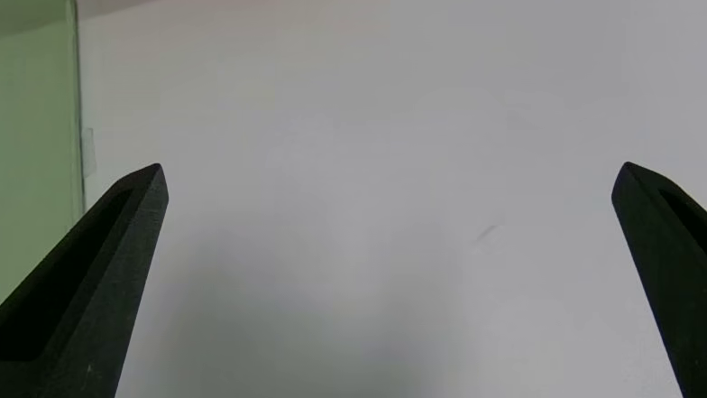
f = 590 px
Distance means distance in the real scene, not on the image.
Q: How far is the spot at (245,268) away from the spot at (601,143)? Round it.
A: Taking depth into account, the spot at (245,268) and the spot at (601,143) are 19 cm apart.
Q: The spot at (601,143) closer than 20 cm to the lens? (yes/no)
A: No.
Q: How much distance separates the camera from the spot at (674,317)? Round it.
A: The spot at (674,317) lies at roughly 9 cm from the camera.
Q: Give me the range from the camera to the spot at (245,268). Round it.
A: The distance between the lens and the spot at (245,268) is 29 cm.
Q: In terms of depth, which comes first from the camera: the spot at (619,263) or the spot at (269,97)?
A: Between the spot at (619,263) and the spot at (269,97), the one that comes first in depth is the spot at (619,263).
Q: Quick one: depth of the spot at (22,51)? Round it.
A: Seen from the camera, the spot at (22,51) lies at a depth of 36 cm.
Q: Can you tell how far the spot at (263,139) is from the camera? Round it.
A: The distance from the camera to the spot at (263,139) is 32 cm.
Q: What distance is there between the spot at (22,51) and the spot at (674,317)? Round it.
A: The direct distance between the spot at (22,51) and the spot at (674,317) works out to 39 cm.
